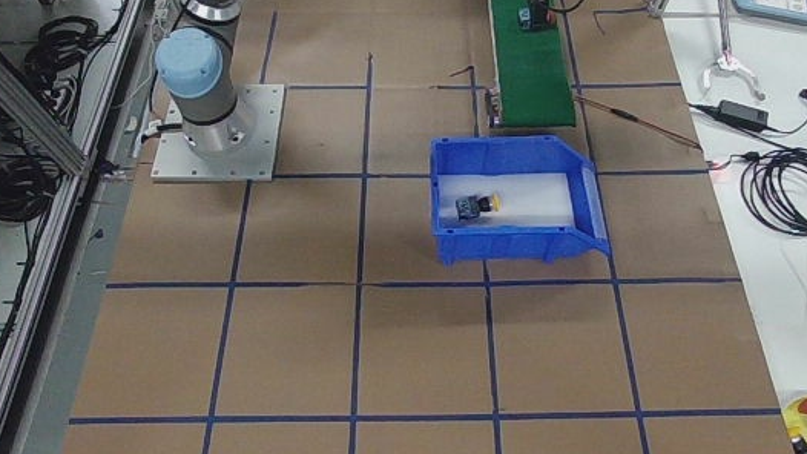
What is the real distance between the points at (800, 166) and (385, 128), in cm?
92.7
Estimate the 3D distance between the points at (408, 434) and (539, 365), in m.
0.252
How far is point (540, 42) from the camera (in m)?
1.270
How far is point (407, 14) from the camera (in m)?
1.411
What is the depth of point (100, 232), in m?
2.013
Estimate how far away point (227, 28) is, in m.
1.109
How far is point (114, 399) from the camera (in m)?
0.960
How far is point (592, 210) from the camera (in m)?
1.067
